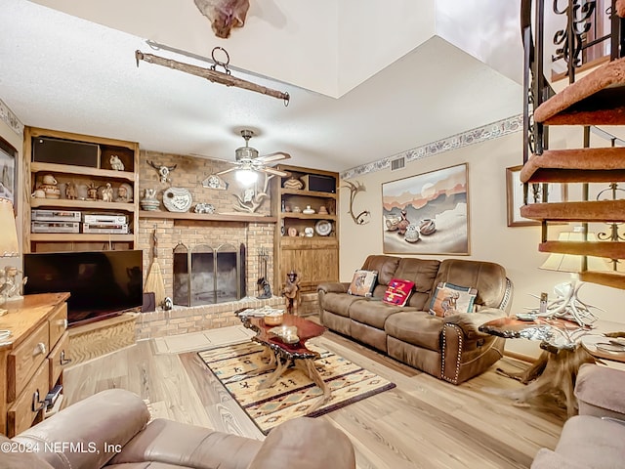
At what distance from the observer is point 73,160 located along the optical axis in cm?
351

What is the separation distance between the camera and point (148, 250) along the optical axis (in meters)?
4.08

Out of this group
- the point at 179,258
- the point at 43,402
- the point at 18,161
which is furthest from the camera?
the point at 179,258

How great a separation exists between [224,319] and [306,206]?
238cm

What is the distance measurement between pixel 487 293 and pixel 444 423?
1467 mm

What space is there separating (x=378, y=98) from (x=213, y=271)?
3.39m

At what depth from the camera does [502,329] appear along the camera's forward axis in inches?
86.9

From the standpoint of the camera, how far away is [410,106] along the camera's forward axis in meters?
2.85

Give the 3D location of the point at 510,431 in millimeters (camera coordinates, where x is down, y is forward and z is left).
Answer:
(1303, 1955, -1310)

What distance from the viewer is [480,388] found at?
2.52 m

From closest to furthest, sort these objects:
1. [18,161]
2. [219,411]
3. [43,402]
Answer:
[43,402], [219,411], [18,161]

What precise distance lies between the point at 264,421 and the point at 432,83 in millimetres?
2874

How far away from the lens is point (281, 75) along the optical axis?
237cm

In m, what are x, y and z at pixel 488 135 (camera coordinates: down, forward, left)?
(-1.11, 3.32, -1.98)

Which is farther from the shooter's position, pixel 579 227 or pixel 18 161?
pixel 18 161

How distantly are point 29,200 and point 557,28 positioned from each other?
230 inches

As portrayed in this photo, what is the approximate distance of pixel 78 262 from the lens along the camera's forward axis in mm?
3096

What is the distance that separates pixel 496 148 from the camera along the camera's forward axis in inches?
128

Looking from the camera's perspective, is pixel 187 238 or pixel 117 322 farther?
pixel 187 238

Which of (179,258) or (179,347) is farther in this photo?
(179,258)

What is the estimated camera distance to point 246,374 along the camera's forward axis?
2.76 m

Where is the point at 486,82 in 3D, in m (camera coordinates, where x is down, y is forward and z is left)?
(-1.24, 2.42, -1.43)

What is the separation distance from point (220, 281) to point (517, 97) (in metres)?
4.32
